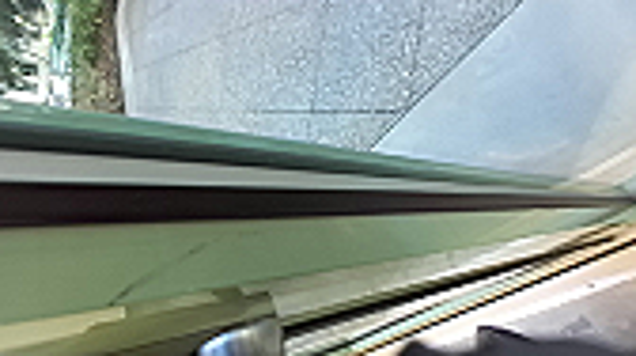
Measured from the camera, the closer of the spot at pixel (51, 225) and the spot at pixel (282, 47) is the spot at pixel (51, 225).
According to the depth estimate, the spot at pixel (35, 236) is 125 millimeters from the camera.
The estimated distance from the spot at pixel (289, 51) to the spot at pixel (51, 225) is 1552 millimeters.
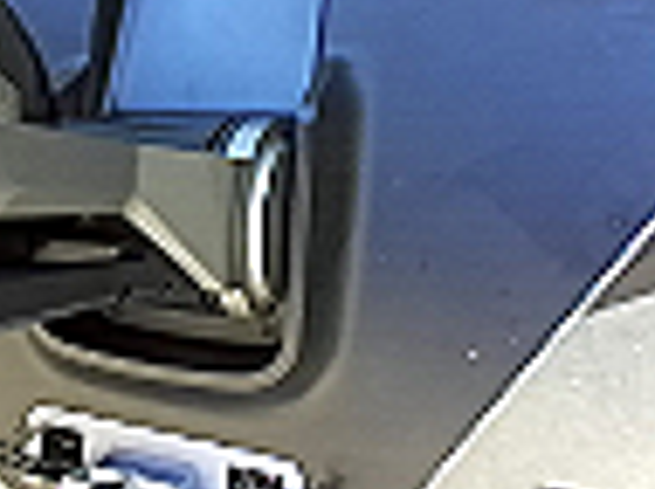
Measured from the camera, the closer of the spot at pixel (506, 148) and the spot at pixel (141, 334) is the spot at pixel (506, 148).
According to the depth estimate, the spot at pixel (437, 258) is 371 millimeters from the camera.
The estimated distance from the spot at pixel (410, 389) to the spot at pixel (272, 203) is 137 millimeters.
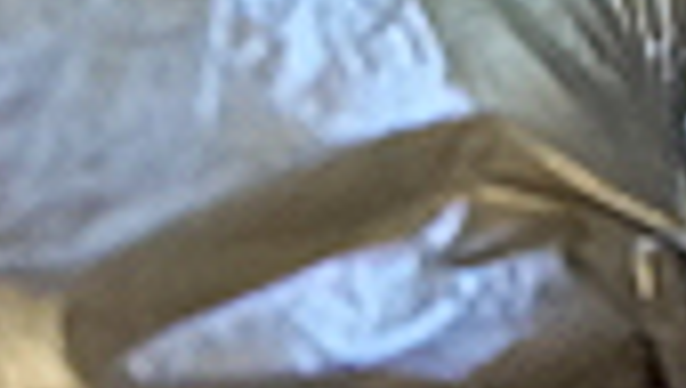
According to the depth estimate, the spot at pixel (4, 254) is 93 millimeters from the camera.
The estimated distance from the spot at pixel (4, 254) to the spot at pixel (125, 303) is 15 millimeters.
